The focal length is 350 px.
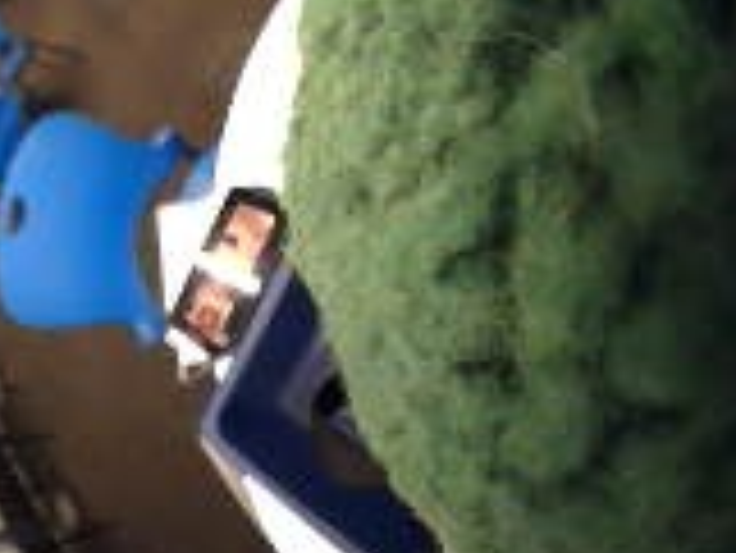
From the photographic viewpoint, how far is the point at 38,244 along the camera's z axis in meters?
0.44

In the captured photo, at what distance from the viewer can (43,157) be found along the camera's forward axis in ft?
1.48

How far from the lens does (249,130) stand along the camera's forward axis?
348 millimetres

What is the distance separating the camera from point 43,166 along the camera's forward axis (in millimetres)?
450

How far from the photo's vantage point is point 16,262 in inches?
16.31

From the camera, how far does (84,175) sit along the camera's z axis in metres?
0.50
